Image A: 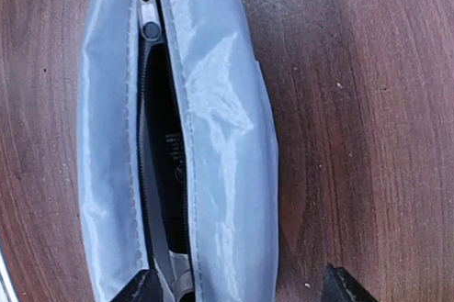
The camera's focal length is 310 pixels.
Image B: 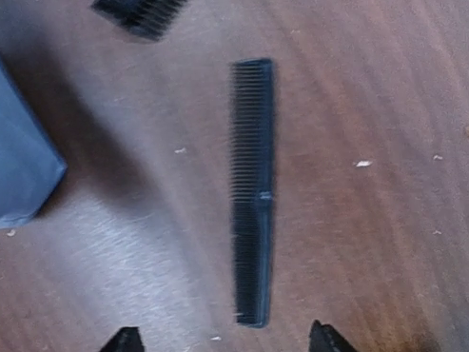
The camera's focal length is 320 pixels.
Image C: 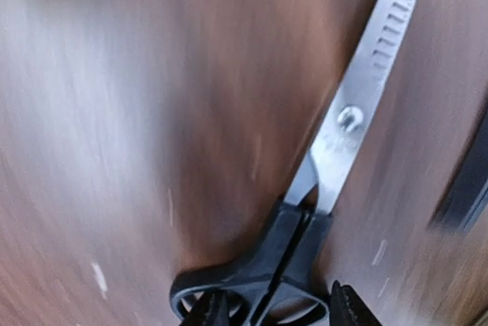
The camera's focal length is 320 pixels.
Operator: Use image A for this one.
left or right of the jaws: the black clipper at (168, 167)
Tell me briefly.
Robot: Left for the black clipper at (168, 167).
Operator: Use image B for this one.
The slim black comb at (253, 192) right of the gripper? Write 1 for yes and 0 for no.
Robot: 1
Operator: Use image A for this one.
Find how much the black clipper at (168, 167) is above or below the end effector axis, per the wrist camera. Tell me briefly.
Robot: 2.8 cm up.
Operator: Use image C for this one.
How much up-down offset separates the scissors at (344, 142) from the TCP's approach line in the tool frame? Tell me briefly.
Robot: It's 5.5 cm up.
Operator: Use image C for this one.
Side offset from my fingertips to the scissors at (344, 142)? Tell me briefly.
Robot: Close to 1.5 cm right.
